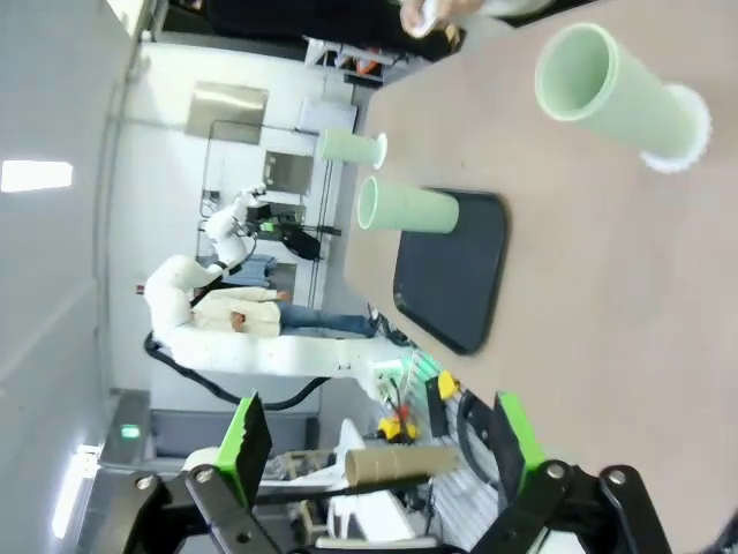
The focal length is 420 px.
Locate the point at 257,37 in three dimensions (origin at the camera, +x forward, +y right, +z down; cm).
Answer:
(233.6, -75.6, -164.8)

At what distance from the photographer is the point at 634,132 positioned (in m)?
0.28

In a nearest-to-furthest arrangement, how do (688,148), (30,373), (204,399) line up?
(688,148)
(30,373)
(204,399)

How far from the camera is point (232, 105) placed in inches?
154.16

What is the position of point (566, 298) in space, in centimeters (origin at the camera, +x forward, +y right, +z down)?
(46.8, 23.4, 1.2)

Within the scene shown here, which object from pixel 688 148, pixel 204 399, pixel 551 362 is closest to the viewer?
pixel 688 148

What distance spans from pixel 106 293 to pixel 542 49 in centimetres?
441.8

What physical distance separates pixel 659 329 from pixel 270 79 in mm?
4530

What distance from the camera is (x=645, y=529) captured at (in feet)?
0.22

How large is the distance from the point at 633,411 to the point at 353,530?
1230 millimetres

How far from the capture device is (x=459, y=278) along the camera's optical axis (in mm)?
691

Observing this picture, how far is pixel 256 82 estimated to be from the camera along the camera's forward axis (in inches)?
155.94

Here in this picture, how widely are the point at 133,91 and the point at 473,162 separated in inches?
167.15

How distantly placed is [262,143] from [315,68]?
1013mm

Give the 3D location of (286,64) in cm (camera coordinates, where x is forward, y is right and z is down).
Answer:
(404.1, -93.8, -244.1)

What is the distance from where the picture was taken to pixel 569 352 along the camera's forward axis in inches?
17.94

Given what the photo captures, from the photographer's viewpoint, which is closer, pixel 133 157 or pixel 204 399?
pixel 133 157

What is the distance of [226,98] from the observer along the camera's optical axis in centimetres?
387.8

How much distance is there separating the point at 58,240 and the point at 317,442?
142.92 inches

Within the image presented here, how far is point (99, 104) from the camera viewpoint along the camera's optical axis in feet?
9.10

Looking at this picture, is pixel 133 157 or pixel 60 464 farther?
pixel 133 157

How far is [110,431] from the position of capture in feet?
12.59

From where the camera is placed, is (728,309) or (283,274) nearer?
(728,309)
